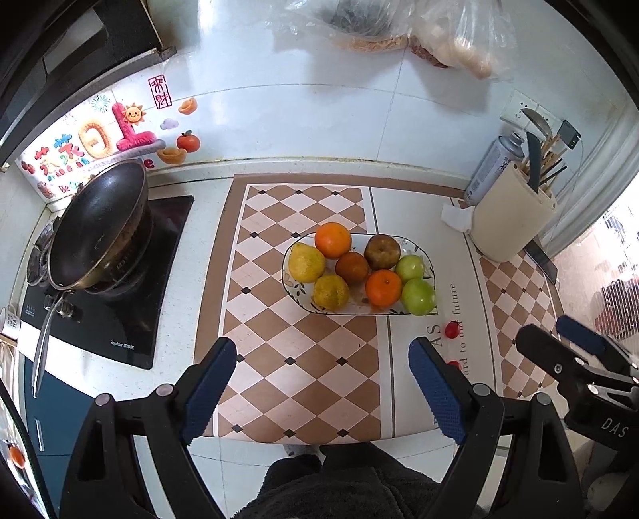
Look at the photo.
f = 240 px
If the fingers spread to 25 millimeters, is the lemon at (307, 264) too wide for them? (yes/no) Yes.
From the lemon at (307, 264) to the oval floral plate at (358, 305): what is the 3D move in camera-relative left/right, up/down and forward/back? Right 84 millimeters / down 69 millimeters / forward 26 millimeters.
